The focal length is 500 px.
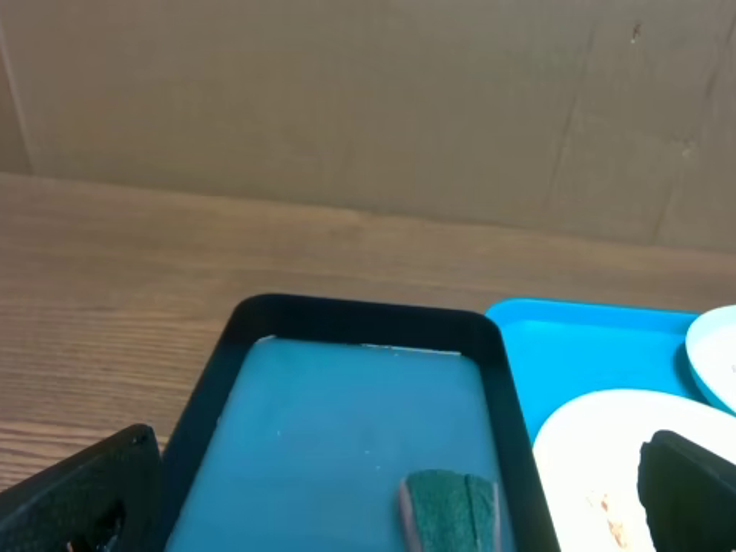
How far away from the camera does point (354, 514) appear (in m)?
0.261

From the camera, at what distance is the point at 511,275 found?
0.507m

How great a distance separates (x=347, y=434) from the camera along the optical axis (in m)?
0.306

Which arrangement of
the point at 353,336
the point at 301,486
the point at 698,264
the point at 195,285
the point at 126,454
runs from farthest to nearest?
the point at 698,264
the point at 195,285
the point at 353,336
the point at 301,486
the point at 126,454

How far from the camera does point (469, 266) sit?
51.8 centimetres

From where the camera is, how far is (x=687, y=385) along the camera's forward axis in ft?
1.200

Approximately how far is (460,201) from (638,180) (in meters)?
0.214

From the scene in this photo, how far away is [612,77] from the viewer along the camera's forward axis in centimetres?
52.5

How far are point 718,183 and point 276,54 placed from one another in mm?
537

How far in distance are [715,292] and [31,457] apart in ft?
1.981

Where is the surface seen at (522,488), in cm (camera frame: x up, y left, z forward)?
(-11.3, -8.2, 25.7)

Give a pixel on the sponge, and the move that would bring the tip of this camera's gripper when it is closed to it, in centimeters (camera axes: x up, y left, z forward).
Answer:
(450,506), offset (-7.9, -3.5, 14.6)

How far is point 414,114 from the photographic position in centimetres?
57.0

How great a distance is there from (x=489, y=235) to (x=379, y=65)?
23.0 centimetres

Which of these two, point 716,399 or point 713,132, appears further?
point 713,132

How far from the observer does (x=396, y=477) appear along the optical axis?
0.282 meters

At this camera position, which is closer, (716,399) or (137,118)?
(716,399)

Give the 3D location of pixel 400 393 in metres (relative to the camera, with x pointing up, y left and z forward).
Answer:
(-0.080, -0.023, 0.339)
